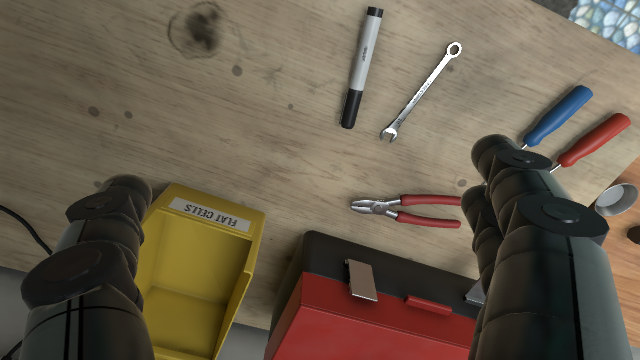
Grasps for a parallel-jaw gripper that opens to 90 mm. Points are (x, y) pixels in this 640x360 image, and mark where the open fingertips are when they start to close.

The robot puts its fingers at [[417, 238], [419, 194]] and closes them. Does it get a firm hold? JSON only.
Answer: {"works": false, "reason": "blocked"}

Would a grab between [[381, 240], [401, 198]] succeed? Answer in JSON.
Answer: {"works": false, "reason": "finger_hits_object"}

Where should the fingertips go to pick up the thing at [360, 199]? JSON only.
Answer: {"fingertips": [[401, 224], [415, 186]]}

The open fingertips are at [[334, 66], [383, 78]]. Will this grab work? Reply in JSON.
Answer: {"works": true}

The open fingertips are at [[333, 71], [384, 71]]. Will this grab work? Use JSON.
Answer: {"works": true}

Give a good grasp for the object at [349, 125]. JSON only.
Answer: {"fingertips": [[343, 68], [375, 75]]}

